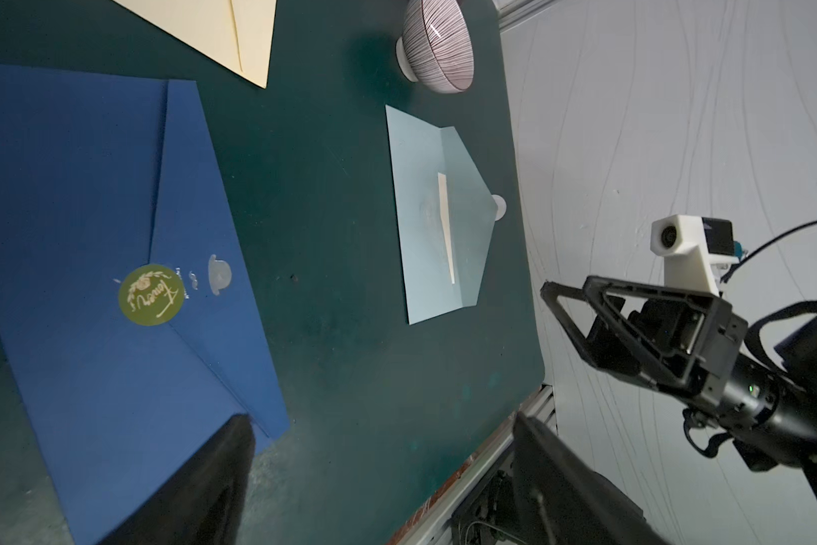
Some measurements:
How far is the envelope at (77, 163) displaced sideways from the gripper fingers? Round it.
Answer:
Left: 0.15 m.
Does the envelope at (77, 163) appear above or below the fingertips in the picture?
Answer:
Above.
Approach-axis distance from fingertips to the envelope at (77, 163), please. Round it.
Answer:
0.10 m.
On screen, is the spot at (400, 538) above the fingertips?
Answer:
No.
